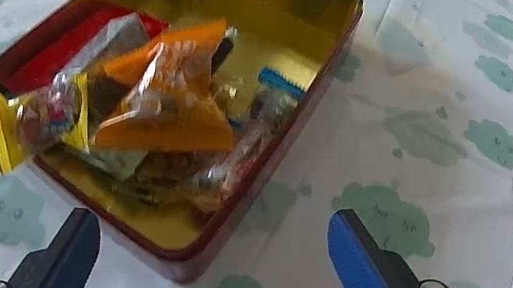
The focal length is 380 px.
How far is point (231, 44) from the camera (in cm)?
23.9
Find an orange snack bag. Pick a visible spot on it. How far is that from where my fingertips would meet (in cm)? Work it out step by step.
Where the fingertips would meet: at (215, 213), depth ≈ 12.9 cm
Orange snack bag: at (169, 109), depth ≈ 18.1 cm
Forward = object depth - fingertip depth = 18.1 - 12.9 = 5.2 cm
Right of the fingertips ≈ -2.1 cm
Down from the fingertips ≈ -3.6 cm
Total distance = √(forward² + right² + down²) = √(5.2² + (-2.1)² + (-3.6)²) = 6.7 cm
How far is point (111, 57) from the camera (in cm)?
21.2
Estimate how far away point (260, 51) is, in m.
0.294
